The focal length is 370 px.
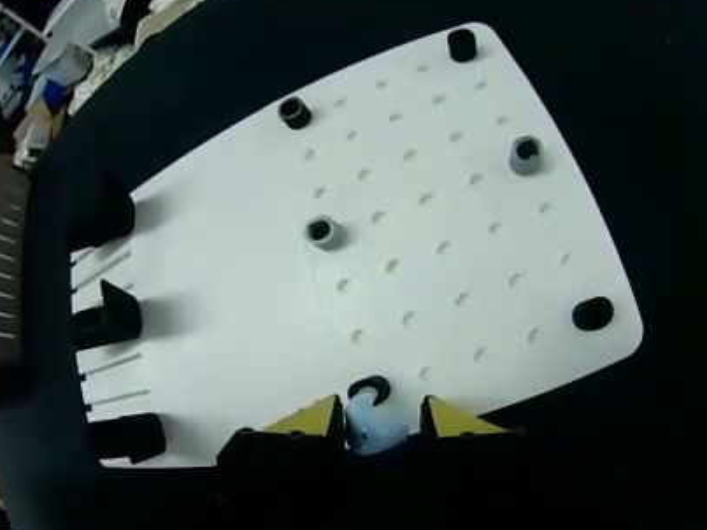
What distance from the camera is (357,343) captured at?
134 millimetres

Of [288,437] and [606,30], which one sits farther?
[606,30]

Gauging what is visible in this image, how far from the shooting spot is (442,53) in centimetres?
14.4

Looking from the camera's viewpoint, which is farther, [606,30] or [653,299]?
[606,30]

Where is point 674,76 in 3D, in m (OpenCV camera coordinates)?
(0.153, -0.092, 0.110)

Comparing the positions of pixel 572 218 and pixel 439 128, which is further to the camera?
pixel 439 128

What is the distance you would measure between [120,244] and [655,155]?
0.921ft

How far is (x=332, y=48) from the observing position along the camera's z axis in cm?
17.5

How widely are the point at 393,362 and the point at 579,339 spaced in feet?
0.22

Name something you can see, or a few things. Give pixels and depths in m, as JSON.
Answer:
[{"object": "earbud", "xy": [372, 430], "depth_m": 0.083}]

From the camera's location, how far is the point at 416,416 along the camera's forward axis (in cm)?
12.2

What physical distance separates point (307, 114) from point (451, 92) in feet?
0.21

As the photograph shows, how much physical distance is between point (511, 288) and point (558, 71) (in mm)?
104

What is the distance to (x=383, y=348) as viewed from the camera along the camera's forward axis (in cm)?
13.0

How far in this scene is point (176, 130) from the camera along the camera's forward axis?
205 millimetres

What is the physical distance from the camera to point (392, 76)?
15.0 cm

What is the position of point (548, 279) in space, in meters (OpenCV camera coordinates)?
(0.067, 0.005, 0.115)

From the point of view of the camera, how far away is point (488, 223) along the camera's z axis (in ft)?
0.41
